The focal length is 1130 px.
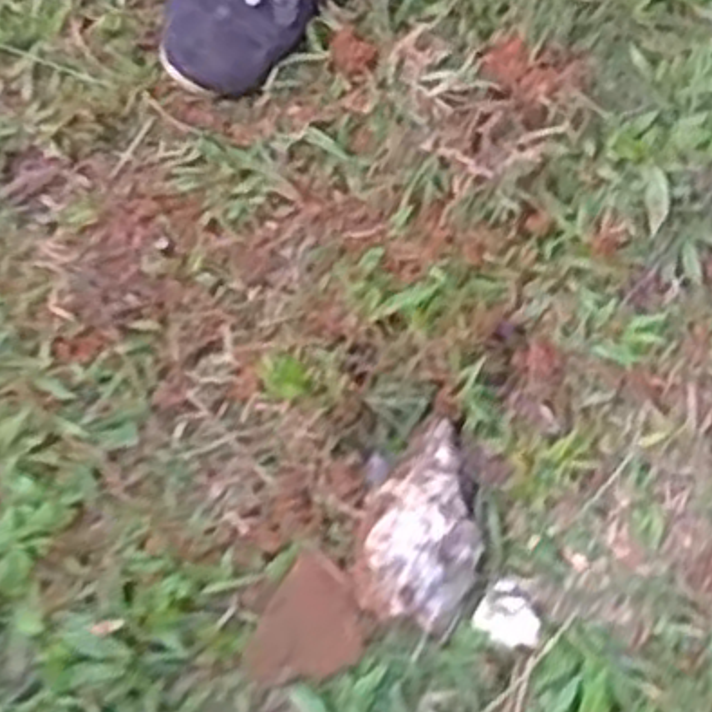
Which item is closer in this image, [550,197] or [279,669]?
[279,669]

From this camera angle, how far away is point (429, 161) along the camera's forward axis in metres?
0.831

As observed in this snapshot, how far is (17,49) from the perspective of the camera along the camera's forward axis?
841 mm

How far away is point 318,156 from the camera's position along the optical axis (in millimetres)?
846

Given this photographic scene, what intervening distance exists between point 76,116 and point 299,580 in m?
0.370

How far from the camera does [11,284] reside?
2.614 ft

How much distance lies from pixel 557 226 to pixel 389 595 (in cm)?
28.9

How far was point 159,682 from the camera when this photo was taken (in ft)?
2.437

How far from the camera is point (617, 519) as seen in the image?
0.791 m

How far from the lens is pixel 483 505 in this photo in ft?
2.580

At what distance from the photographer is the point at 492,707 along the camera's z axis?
75.1 centimetres

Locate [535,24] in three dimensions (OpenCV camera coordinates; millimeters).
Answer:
(139, -256, 846)

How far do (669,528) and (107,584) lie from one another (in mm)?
374

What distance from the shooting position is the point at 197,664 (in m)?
0.750

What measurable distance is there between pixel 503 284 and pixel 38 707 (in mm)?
399

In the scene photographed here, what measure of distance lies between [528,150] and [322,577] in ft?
1.097

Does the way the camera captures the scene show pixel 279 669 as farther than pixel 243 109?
No

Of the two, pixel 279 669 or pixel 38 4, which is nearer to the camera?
pixel 279 669

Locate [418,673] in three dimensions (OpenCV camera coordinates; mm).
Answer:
(41, 201, 756)

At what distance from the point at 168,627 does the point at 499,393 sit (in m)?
0.267

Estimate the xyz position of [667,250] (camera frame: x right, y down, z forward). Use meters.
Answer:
(0.234, -0.079, 0.834)
